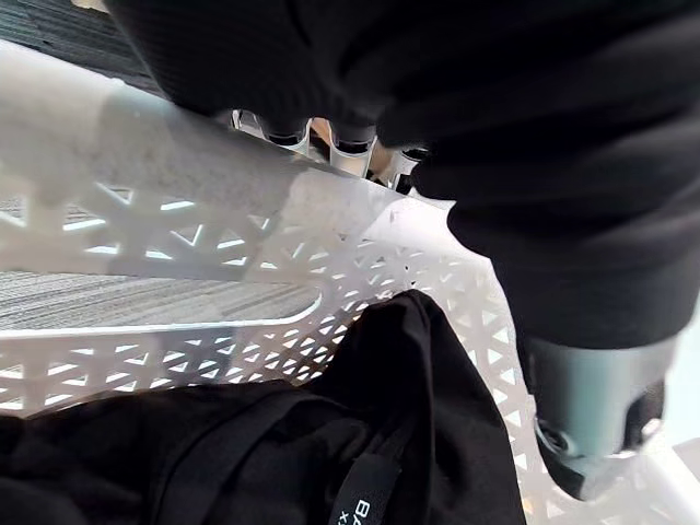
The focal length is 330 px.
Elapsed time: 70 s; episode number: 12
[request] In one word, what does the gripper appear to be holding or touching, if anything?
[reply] Unclear
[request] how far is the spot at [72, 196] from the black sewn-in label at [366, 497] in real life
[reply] 140 millimeters.
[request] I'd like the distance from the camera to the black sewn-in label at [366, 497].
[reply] 134 millimeters.
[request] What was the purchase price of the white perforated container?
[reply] The photo cannot show that.
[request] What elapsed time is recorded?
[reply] 70 seconds
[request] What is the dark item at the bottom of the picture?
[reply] Black fabric, possibly a garment
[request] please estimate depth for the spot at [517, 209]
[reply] 64 millimeters.
